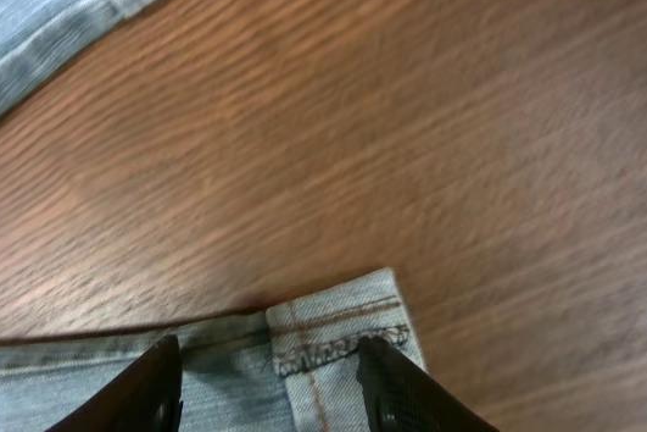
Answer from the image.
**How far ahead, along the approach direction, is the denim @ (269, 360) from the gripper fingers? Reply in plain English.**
1.0 centimeters from the fingertips.

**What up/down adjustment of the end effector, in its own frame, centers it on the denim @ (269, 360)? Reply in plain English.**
The denim @ (269, 360) is 1.1 centimeters down.

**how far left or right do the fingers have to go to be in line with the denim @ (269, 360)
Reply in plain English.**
Looks like 0.3 centimeters left.

